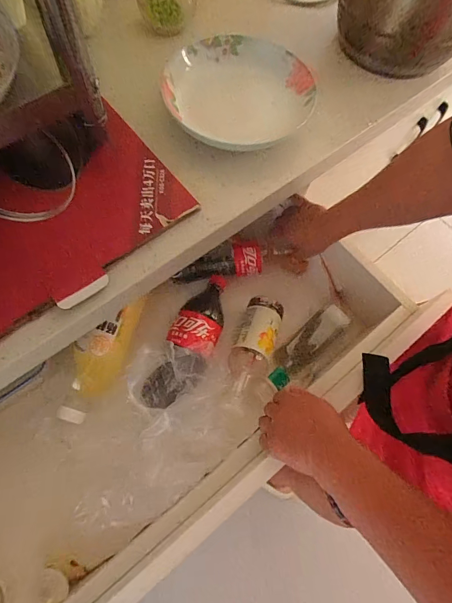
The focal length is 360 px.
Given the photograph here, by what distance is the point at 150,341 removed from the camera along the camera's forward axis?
1.944 feet

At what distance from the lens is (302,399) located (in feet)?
1.421

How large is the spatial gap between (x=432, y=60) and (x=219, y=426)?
59.8 centimetres

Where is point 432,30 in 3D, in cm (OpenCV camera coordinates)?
(27.5, -36.5, 48.1)

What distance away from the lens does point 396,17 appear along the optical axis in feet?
1.586

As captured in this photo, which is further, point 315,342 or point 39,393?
point 315,342

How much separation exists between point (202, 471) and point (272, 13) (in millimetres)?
745

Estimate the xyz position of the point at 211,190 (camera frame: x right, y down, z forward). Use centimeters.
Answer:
(-2.2, -14.4, 45.1)

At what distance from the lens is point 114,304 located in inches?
15.94

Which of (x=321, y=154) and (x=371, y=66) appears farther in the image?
(x=371, y=66)

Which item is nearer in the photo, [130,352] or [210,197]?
[210,197]

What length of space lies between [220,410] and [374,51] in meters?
0.571

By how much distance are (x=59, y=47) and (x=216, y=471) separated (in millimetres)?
519

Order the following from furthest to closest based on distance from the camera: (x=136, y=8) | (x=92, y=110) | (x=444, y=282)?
(x=136, y=8), (x=444, y=282), (x=92, y=110)

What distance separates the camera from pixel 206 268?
2.046 ft

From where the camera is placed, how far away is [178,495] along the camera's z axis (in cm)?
44.3

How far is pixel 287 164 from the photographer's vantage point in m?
0.485

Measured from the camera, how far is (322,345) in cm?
62.3

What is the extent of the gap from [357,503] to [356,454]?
44 mm

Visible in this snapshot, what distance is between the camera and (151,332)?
0.595 metres

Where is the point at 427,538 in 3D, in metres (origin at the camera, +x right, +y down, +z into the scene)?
(0.145, 0.171, 0.283)

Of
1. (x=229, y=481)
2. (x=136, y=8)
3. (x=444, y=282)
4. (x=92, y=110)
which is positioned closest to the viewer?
(x=92, y=110)

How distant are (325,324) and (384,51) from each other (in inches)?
16.59
